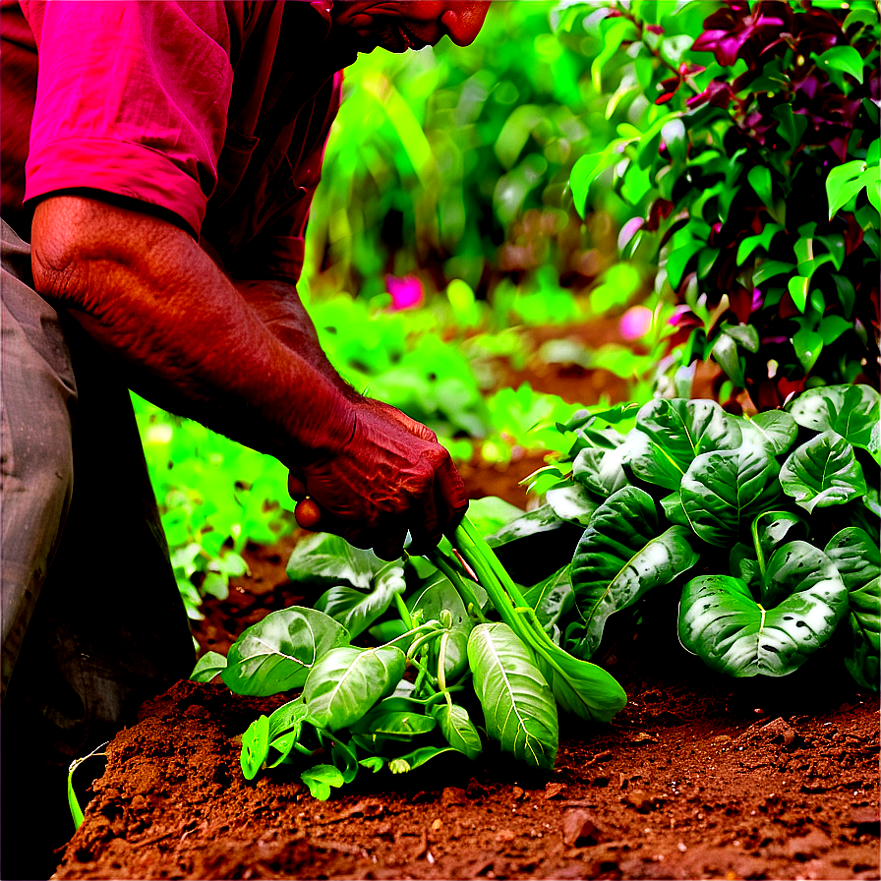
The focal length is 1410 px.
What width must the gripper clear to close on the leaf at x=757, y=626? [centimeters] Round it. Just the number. 12
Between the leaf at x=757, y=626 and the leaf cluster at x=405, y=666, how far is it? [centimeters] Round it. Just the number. 26
